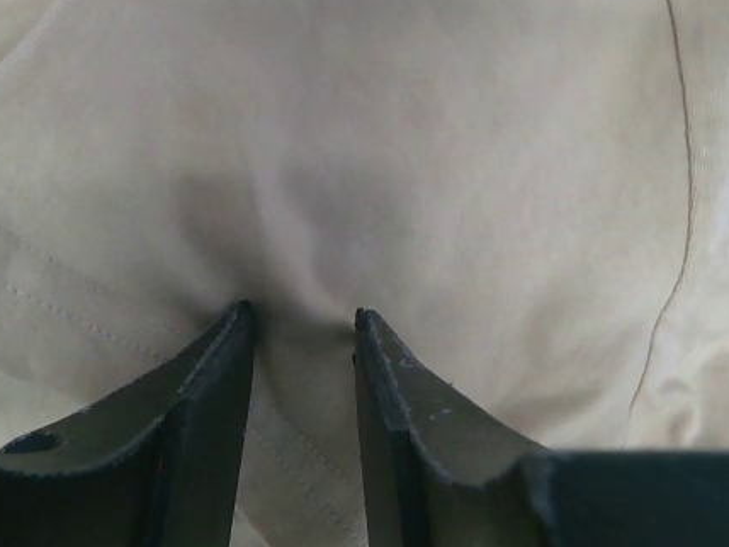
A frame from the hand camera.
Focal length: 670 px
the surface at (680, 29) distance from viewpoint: 188 mm
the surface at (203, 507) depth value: 92 mm
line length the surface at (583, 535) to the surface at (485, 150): 146 mm
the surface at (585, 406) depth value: 218 mm
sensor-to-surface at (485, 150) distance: 170 mm
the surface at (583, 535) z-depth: 32 mm
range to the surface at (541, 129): 176 mm
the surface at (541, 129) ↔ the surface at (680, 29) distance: 54 mm
